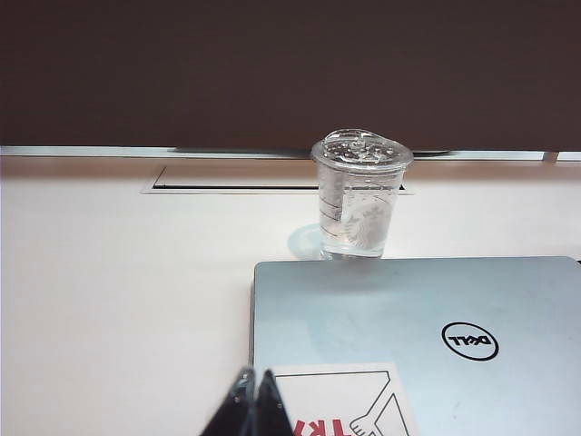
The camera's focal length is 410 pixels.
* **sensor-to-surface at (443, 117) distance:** 70.2 centimetres
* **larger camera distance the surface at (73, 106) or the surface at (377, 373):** The surface at (73, 106)
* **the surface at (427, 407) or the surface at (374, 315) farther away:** The surface at (374, 315)
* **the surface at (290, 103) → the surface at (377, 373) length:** 49.5 centimetres
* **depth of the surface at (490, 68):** 66.1 centimetres
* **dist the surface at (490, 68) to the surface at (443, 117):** 10.0 centimetres
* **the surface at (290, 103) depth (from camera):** 67.4 centimetres
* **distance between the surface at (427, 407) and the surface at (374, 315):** 8.8 centimetres
